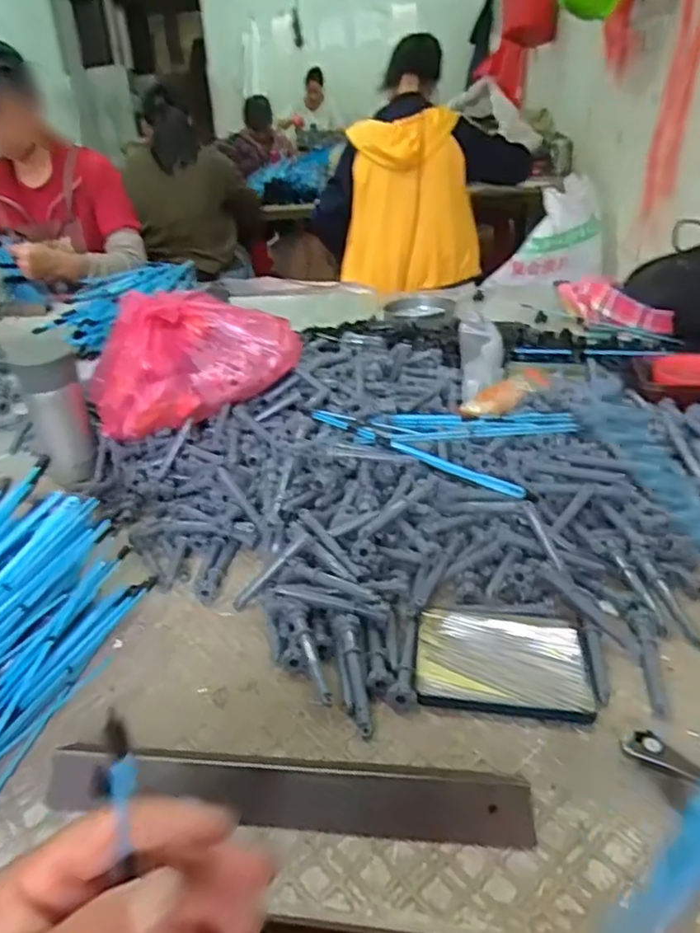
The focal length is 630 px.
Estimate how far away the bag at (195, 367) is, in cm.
78.2
